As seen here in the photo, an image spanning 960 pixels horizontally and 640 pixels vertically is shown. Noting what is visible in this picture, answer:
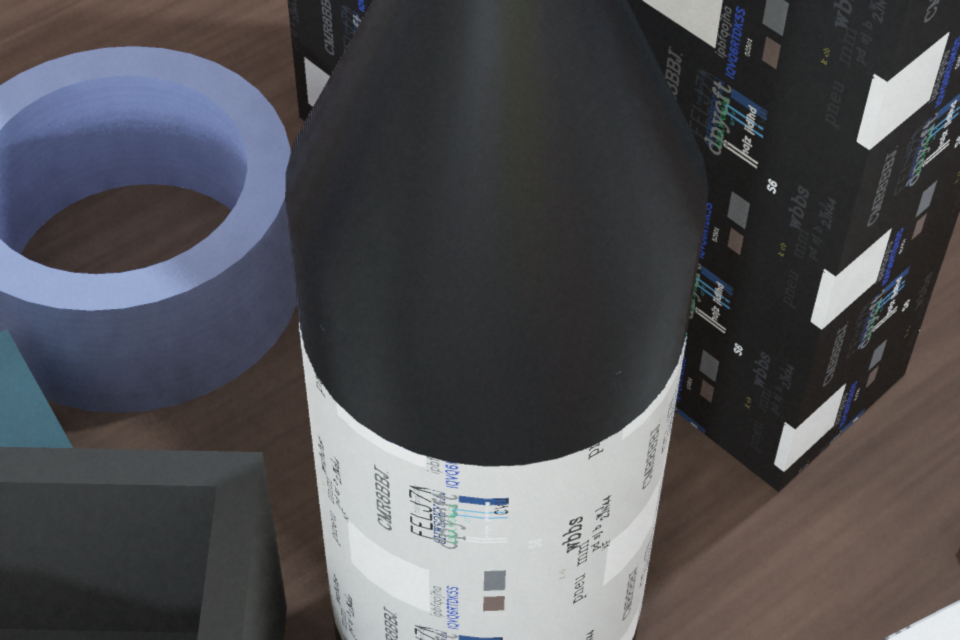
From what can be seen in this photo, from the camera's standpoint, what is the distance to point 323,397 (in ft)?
1.119

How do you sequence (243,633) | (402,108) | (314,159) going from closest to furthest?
1. (402,108)
2. (314,159)
3. (243,633)

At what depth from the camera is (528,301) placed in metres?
0.294

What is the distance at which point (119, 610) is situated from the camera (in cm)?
46.0

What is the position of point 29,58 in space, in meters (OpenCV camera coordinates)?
(-0.152, -0.088, 0.603)

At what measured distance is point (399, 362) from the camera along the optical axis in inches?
12.13

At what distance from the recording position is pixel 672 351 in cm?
33.1

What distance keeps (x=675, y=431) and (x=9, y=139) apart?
212 mm

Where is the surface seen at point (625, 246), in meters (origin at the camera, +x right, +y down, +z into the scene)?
(0.024, -0.012, 0.297)

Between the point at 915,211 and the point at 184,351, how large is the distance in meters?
0.202

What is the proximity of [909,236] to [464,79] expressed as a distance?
0.673 ft

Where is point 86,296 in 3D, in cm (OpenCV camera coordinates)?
(-10.6, -0.6, 48.0)

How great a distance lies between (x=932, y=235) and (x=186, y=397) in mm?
213

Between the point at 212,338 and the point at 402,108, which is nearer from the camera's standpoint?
the point at 402,108

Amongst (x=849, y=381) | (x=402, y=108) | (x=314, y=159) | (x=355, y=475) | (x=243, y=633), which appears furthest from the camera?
(x=849, y=381)

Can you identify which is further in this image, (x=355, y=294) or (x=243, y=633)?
(x=243, y=633)

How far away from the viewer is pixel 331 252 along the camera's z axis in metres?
0.304

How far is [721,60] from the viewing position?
409 mm

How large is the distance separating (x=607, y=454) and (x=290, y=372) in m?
0.205

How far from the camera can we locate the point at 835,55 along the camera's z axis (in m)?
0.380

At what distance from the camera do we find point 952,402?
520 mm

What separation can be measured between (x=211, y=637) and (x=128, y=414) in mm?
140

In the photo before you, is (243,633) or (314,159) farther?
(243,633)
